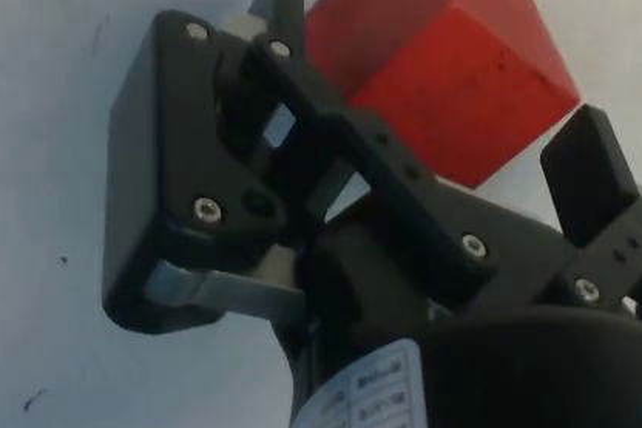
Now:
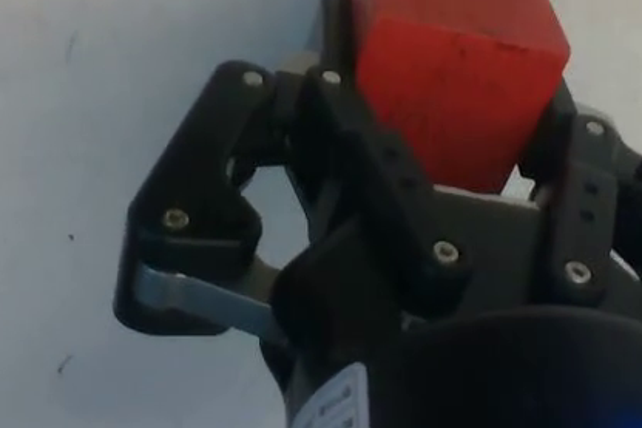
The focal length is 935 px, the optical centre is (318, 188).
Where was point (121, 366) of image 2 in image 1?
[103, 403]
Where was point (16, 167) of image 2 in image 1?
[6, 176]
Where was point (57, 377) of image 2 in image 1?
[24, 414]
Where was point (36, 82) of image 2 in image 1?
[47, 74]
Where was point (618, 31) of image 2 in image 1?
out of view
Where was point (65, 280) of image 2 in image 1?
[50, 308]
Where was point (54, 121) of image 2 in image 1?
[64, 123]
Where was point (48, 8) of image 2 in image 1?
out of view
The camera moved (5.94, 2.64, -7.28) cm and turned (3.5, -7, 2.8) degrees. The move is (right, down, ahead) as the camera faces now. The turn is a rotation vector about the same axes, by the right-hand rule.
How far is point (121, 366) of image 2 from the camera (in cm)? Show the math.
Same point in image 1: (103, 403)
Lens distortion: small
Corrected for the turn = (103, 403) rotated by (-3.5, 7, -2.8) degrees = (230, 467)
Disparity in x = 230 - 121 = 109 px
Pixels from centre = 230 - 318 = -88 px
Depth = (focal length · move right - pixels from centre · move ahead) / disparity = (935 · 5.94 - (-88) · (-7.28)) / 109 = (5553.9 - 640.64) / 109 = 4913.26 / 109 = 45.1 cm
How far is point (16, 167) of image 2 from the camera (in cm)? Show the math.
Same point in image 1: (6, 176)
Lens distortion: small
Corrected for the turn = (6, 176) rotated by (-3.5, 7, -2.8) degrees = (129, 245)
Disparity in x = 129 - 16 = 113 px
Pixels from centre = 129 - 318 = -189 px
Depth = (focal length · move right - pixels from centre · move ahead) / disparity = (935 · 5.94 - (-189) · (-7.28)) / 113 = (5553.9 - 1375.92) / 113 = 4177.98 / 113 = 37.0 cm
